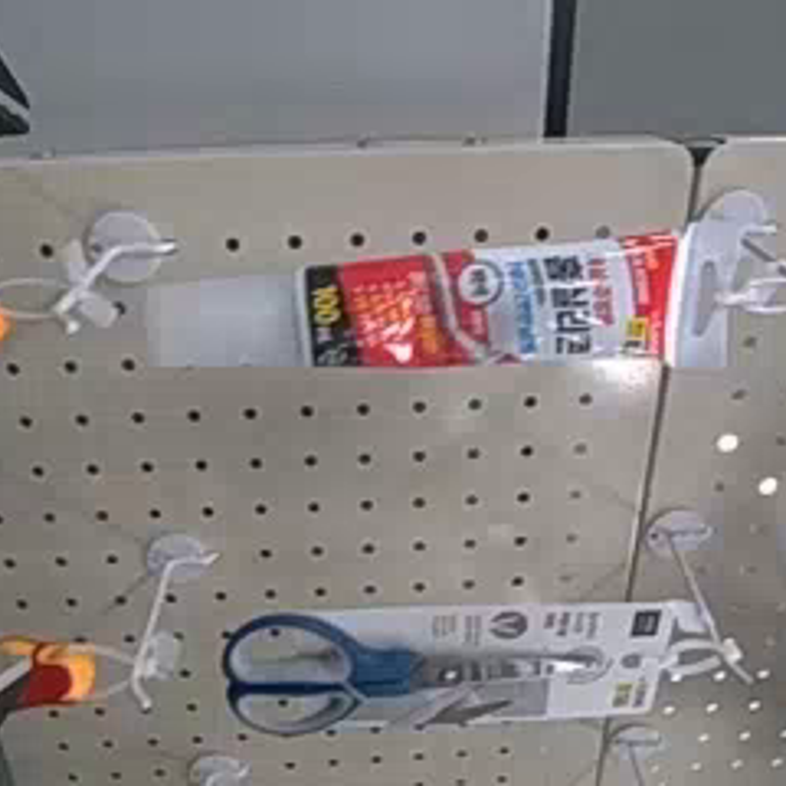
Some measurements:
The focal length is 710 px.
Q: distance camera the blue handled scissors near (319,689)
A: Estimated at 12.5 in.
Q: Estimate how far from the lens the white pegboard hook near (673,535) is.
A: Approximately 16.0 in.
